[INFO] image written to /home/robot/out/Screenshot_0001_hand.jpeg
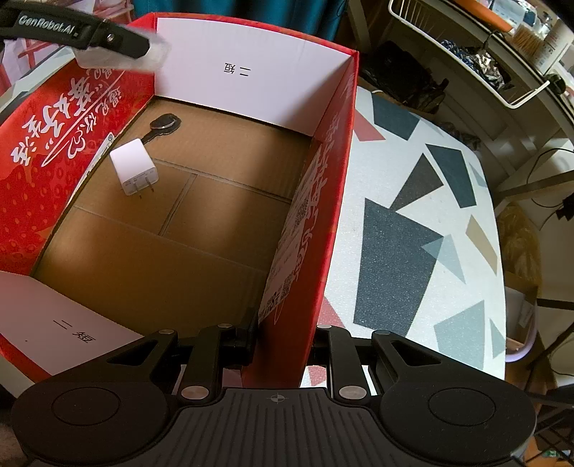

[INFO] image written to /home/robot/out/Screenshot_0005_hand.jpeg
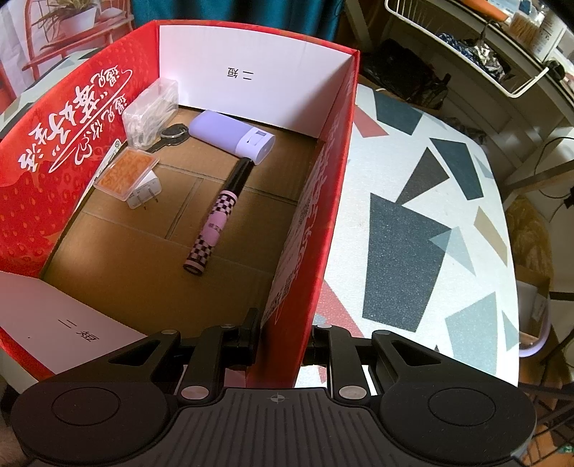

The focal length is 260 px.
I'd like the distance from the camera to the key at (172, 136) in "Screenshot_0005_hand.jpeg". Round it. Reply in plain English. Roughly 25 cm.
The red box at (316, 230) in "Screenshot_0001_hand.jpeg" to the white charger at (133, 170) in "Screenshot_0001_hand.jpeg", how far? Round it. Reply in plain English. They're about 18 cm apart.
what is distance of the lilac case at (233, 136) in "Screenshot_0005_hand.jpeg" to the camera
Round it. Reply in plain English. 24 cm from the camera.
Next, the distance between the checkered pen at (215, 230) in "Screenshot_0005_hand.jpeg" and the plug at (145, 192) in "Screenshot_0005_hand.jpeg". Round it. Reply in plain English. ~8 cm
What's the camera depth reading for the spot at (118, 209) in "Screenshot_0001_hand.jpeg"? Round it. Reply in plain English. Looks like 21 cm.
